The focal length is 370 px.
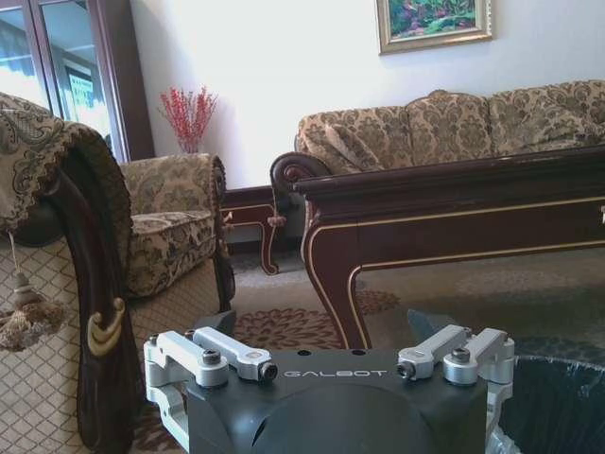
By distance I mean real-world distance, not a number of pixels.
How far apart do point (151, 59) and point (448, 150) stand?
227.9 centimetres

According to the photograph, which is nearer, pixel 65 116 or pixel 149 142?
pixel 65 116

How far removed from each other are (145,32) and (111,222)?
2648 mm

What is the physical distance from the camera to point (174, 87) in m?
2.836

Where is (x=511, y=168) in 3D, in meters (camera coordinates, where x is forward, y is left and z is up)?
(0.732, -0.410, 0.125)

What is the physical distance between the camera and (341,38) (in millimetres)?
2712

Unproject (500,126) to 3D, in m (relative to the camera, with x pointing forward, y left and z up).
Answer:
(2.424, -1.284, 0.693)

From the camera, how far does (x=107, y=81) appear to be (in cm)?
245.7

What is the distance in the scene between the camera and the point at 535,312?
1.209 meters

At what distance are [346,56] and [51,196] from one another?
2.568 m

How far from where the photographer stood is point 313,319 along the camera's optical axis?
138.9 cm

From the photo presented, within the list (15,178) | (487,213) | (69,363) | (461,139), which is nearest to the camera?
(15,178)

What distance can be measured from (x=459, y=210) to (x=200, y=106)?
2.449 metres

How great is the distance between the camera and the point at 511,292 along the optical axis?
142.0 centimetres

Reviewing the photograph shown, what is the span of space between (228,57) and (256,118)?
49.7 centimetres

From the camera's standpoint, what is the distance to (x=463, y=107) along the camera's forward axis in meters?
2.464

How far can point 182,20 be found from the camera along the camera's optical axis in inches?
108.80

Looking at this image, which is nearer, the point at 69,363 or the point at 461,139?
the point at 69,363

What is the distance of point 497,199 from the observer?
765 mm

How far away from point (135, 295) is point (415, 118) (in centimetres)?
219.3

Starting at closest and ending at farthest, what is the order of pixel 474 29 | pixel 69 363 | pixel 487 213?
pixel 69 363
pixel 487 213
pixel 474 29

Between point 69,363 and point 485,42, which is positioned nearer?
point 69,363

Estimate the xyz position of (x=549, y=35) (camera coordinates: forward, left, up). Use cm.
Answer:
(261.5, -173.5, 139.1)
